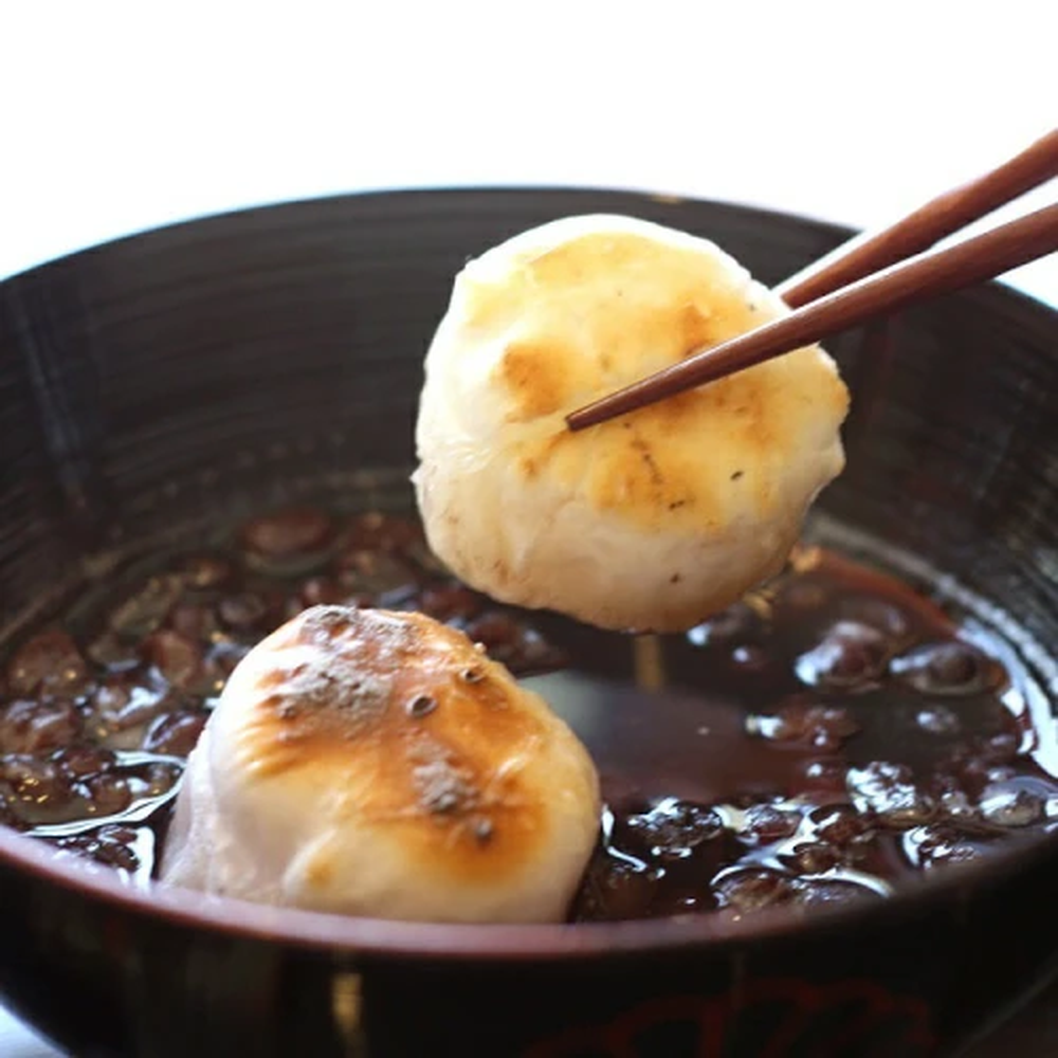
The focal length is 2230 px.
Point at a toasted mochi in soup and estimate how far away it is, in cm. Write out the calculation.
Position in the image: (386, 781)
Endpoints: (191, 756), (597, 807)
Apparent size = √((597 − 191)² + (807 − 756)²) = 409 px
Real size ≈ 4.5 cm
Distance = focal length × real size / apparent size = 2230 × 4.5 / 409 = 24.5 cm
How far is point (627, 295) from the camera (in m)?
0.273
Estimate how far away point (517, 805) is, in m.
0.243
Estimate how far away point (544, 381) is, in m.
0.266
